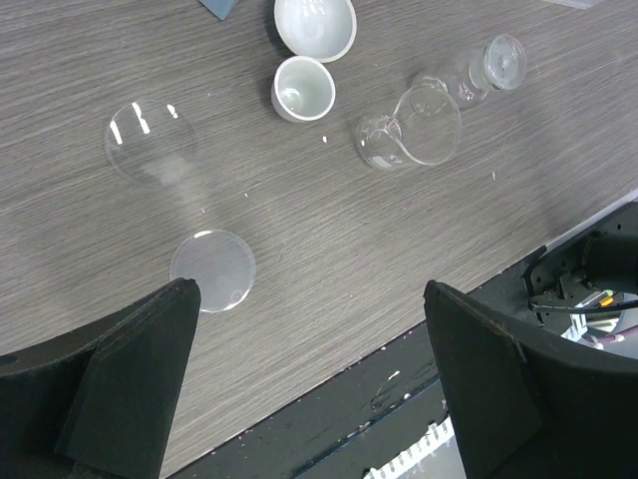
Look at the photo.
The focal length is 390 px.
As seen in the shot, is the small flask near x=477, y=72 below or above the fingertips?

above

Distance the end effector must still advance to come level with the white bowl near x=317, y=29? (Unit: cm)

roughly 23.8 centimetres

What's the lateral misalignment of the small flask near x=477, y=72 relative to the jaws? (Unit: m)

right: 0.119 metres

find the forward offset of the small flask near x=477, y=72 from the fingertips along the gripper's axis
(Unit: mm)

roughly 193 millimetres

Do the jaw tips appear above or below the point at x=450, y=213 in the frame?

below

